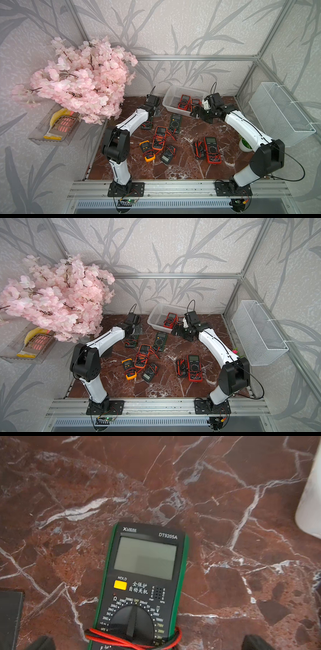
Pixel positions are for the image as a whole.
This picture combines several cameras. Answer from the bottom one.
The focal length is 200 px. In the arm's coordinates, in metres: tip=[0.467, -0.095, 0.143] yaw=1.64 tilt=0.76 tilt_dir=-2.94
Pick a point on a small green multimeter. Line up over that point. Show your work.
Small green multimeter: at (138, 600)
Going straight down, the gripper lands at: (160, 620)
Error right in the picture: about -0.021 m
Error up in the picture: about 0.017 m
Picture right, in the arm's axes = (cos(yaw), sin(yaw)) = (cos(1.64), sin(1.64)) = (-0.069, 0.998)
Picture up, in the arm's axes = (-sin(yaw), cos(yaw)) = (-0.998, -0.069)
Move = error right * picture right + error up * picture up = -0.021 * (-0.069, 0.998) + 0.017 * (-0.998, -0.069) = (-0.016, -0.022) m
Target = tip + move = (0.467, -0.095) + (-0.016, -0.022) = (0.451, -0.117) m
Distance to move = sqrt((-0.016)^2 + (-0.022)^2) = 0.027 m
Lined up before the move (within 0.02 m)? 0.027 >= 0.02, so no
